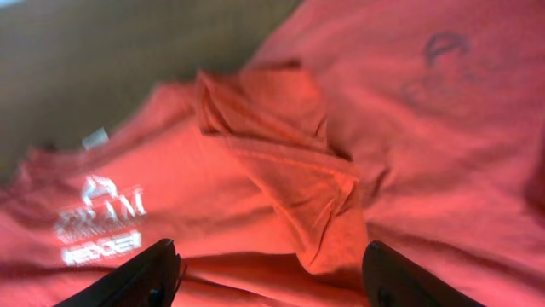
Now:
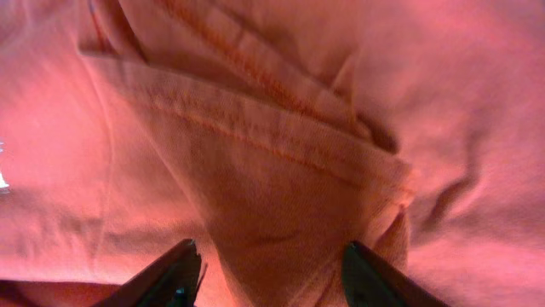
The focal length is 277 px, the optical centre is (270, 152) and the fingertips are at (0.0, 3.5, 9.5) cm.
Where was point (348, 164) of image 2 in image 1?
[328, 166]
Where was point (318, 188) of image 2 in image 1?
[317, 178]
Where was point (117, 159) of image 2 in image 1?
[216, 186]
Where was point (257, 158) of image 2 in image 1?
[290, 170]
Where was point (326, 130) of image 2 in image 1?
[317, 154]
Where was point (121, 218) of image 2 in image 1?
[221, 213]
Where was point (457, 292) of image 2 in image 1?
[395, 226]
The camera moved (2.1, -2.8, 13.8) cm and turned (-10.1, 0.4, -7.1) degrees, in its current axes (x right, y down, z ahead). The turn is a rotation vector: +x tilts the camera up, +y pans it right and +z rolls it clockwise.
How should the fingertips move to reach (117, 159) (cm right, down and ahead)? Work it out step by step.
Same point in image 1: (216, 186)
Lens distortion: small
Corrected for the turn = (216, 186) rotated by (10.1, -0.4, 7.1) degrees = (213, 130)
Parallax in x = 213 - 117 = 96 px
Pixels from centre = 213 - 270 = -57 px
Depth = (focal length * move right - pixels from centre * move ahead) / parallax = (277 * 2.1 - (-57) * 13.8) / 96 = (581.7 - (-786.6)) / 96 = 1368.3 / 96 = 14.3 cm
Right of the camera = (x - centre x) * depth / focal length = (117 - 270) * 14.3 / 277 = -7.9 cm
Down from the camera = (y - centre y) * depth / focal length = (159 - 152) * 14.3 / 277 = 0.4 cm
From the fingertips = (right, down, depth) - fingertips = (-7.9, 0.4, 14.3) - (0.0, 3.5, 9.5) = (-7.9, -3.1, 4.8) cm
Would the fingertips close on that exact spot? no
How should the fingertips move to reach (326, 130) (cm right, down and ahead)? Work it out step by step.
Same point in image 1: (317, 154)
Lens distortion: small
Corrected for the turn = (317, 154) rotated by (10.1, -0.4, 7.1) degrees = (318, 111)
Parallax in y = 111 - 130 = -19 px
Pixels from centre = 111 - 152 = -41 px
Depth = (focal length * move down - pixels from centre * move ahead) / parallax = (277 * (-2.8) - (-41) * 13.8) / (-19) = (-775.6 - (-565.8)) / (-19) = -209.8 / (-19) = 11.0 cm
Right of the camera = (x - centre x) * depth / focal length = (326 - 270) * 11.0 / 277 = 2.2 cm
Down from the camera = (y - centre y) * depth / focal length = (130 - 152) * 11.0 / 277 = -0.9 cm
From the fingertips = (right, down, depth) - fingertips = (2.2, -0.9, 11.0) - (0.0, 3.5, 9.5) = (2.2, -4.4, 1.5) cm
Would the fingertips close on that exact spot? no
